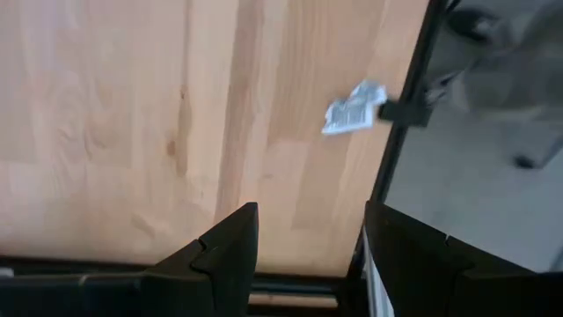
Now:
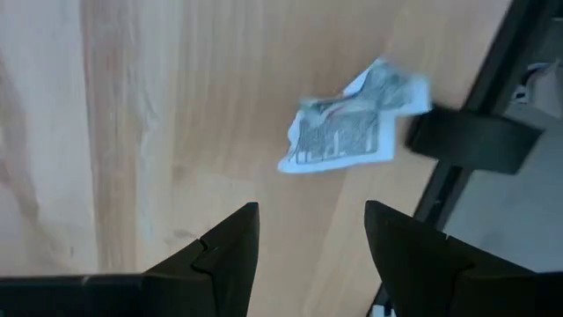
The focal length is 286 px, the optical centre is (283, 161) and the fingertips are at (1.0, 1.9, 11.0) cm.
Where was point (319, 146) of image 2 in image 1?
[341, 120]
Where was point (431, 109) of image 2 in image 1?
[386, 101]
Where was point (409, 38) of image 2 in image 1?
[375, 70]
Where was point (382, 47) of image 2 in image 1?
[365, 74]
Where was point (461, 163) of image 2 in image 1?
[402, 124]
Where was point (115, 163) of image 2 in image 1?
[236, 137]
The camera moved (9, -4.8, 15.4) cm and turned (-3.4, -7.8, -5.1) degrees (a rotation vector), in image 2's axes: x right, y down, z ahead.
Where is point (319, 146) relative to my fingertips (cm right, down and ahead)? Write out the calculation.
Match in image 1: (341, 120)
Lens distortion: small
Corrected for the turn = (341, 120) rotated by (3.4, 7.8, 5.1) degrees = (388, 108)
Disparity in x = 388 - 319 = 69 px
Pixels from centre = 388 - 283 = 105 px
Depth = (focal length · move right - pixels from centre · move ahead) / disparity = (286 · 9 - 105 · 15.4) / 69 = (2574 - 1617) / 69 = 957 / 69 = 13.9 cm
Right of the camera = (x - centre x) · depth / focal length = (319 - 283) · 13.9 / 286 = 1.7 cm
Down from the camera = (y - centre y) · depth / focal length = (146 - 161) · 13.9 / 286 = -0.7 cm
Offset = (right, down, depth) - fingertips = (1.7, -0.7, 13.9) - (1.0, 1.9, 11.0) = (0.7, -2.6, 2.9) cm
Between the fingers? no
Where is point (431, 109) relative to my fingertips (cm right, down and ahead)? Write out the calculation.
Match in image 1: (386, 101)
Lens distortion: small, but the point shifts too little to triangulate reliably
Depth ≈ 13.4 cm
Right of the camera = (x - centre x) · depth / focal length = (431 - 283) · 13.4 / 286 = 6.9 cm
Down from the camera = (y - centre y) · depth / focal length = (109 - 161) · 13.4 / 286 = -2.4 cm
Offset = (right, down, depth) - fingertips = (6.9, -2.4, 13.4) - (1.0, 1.9, 11.0) = (5.9, -4.3, 2.4) cm
Between the fingers? no
